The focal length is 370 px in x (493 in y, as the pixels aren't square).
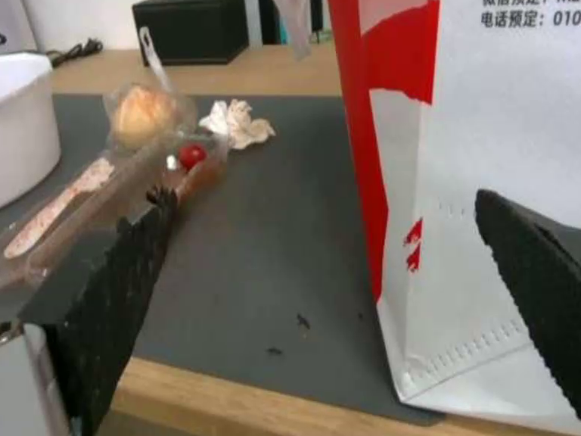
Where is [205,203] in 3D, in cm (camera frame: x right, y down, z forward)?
(-8.6, -1.1, 37.5)

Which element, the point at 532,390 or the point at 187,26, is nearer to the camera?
the point at 532,390

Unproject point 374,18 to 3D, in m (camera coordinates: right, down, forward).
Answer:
(0.041, -0.072, 0.174)

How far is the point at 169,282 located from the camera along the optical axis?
11.97 inches

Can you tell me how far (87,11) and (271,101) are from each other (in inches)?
26.13

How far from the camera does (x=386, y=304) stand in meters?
0.227

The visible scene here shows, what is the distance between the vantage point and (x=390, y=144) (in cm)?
18.4

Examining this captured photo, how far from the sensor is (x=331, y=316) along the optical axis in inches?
10.42

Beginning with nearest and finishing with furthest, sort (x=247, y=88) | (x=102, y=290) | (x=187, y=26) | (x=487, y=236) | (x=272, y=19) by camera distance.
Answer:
(x=102, y=290), (x=487, y=236), (x=247, y=88), (x=187, y=26), (x=272, y=19)

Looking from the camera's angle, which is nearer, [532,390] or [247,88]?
[532,390]

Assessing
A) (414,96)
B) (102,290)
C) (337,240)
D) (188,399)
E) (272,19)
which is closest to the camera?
(102,290)

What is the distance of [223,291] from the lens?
0.291 m

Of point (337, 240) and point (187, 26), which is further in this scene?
point (187, 26)

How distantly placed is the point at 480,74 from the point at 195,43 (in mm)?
689

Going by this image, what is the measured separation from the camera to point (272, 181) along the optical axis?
394mm

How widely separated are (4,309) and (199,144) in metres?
0.213

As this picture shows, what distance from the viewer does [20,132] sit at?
41.3 centimetres

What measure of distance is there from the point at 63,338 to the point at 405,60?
5.91 inches

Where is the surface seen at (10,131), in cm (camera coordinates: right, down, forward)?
(-30.5, -7.1, 40.3)

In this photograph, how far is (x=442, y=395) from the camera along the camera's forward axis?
20.3 cm

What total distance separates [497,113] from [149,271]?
140mm

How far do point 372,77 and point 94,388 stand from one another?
0.156 metres

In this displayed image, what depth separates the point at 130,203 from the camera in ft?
1.249
